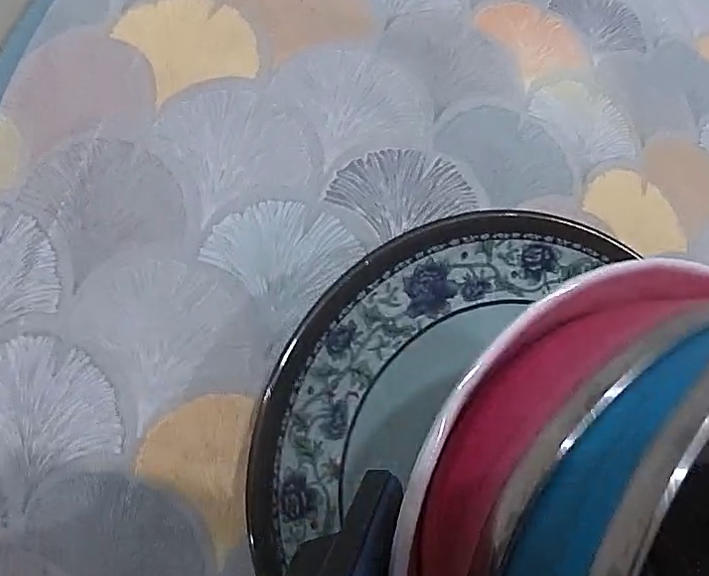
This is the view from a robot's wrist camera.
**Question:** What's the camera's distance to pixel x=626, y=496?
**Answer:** I'd say 72 mm.

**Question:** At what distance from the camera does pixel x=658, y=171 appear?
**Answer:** 241 mm, roughly.

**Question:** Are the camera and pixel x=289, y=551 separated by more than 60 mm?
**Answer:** yes

